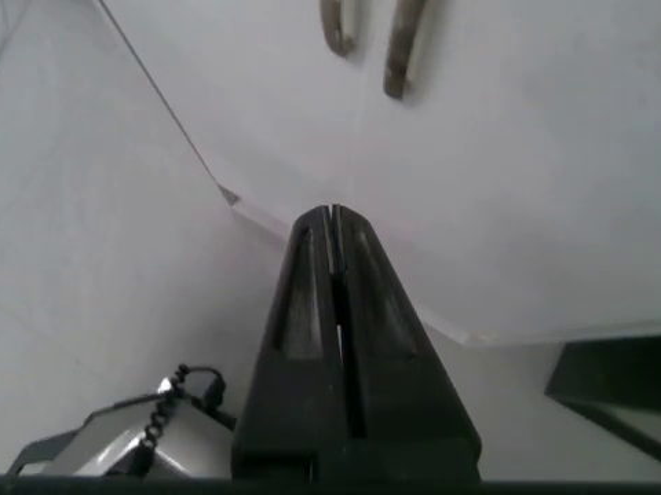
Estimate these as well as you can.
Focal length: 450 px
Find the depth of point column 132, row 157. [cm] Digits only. 98.6
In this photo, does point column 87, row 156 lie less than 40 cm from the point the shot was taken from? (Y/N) N.
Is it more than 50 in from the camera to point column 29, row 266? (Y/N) N.
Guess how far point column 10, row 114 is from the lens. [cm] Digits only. 103.2
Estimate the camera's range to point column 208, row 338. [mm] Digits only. 908
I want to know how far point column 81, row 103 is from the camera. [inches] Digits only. 40.4
